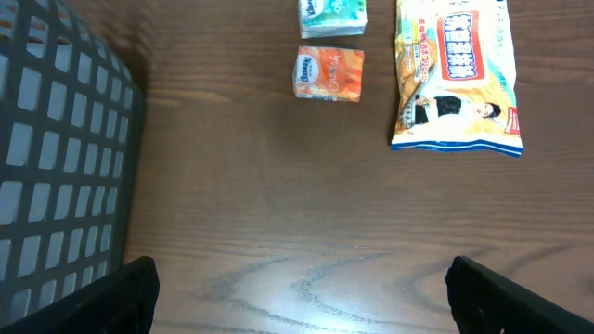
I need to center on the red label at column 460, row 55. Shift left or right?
right

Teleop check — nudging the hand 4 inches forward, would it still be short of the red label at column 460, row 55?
yes

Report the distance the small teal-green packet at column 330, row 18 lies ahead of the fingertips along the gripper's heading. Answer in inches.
11.9 inches

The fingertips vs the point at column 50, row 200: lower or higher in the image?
lower

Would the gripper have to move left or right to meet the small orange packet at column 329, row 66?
right

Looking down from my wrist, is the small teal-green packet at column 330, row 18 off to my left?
no

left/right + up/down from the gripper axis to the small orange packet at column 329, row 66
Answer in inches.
right: 1.3 inches and up: 1.1 inches

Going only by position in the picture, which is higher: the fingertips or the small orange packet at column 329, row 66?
the small orange packet at column 329, row 66

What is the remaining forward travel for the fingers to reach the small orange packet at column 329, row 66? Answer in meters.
0.273 meters

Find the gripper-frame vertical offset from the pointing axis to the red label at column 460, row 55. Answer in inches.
up: 1.6 inches

